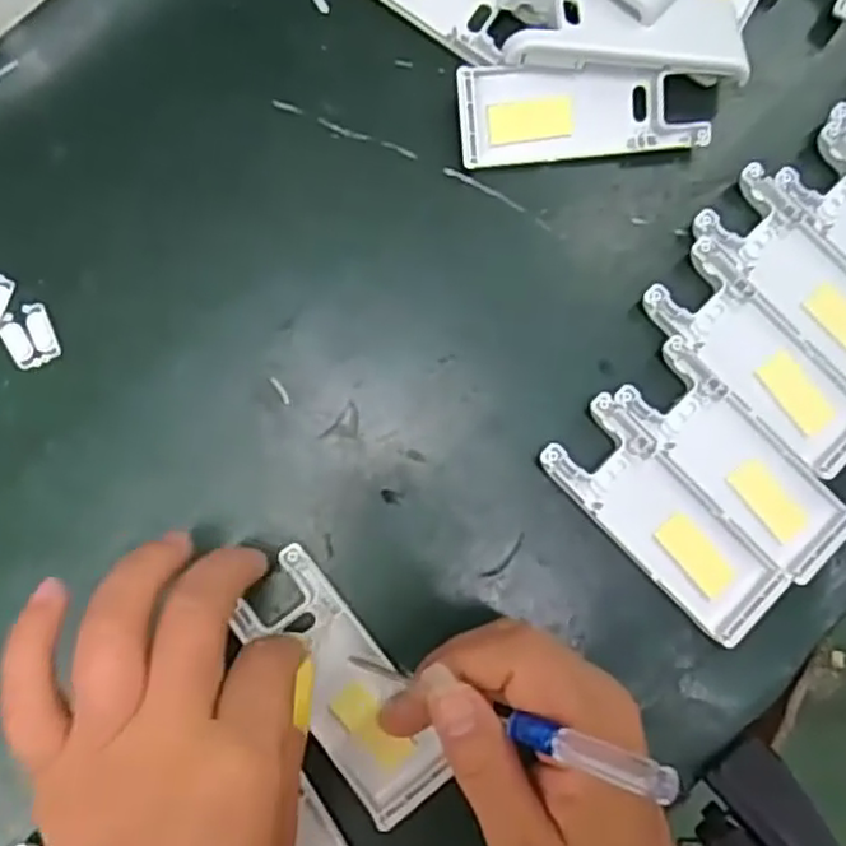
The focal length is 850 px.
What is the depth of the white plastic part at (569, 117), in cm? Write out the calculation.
Opposite edges: (460, 142), (710, 122)
Real span ≈ 10.4 cm
Span in the image = √((710 − 460)² + (142 − 122)²) = 251 px
Distance from the camera = focal length × real span ÷ span in the image = 850 × 10.4 ÷ 251 = 35.2 cm
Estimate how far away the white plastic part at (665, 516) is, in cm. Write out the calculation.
Opposite edges: (590, 402), (782, 594)
Real span ≈ 10.9 cm
Span in the image = √((782 − 590)² + (594 − 402)²) = 272 px
Distance from the camera = focal length × real span ÷ span in the image = 850 × 10.9 ÷ 272 = 34.1 cm
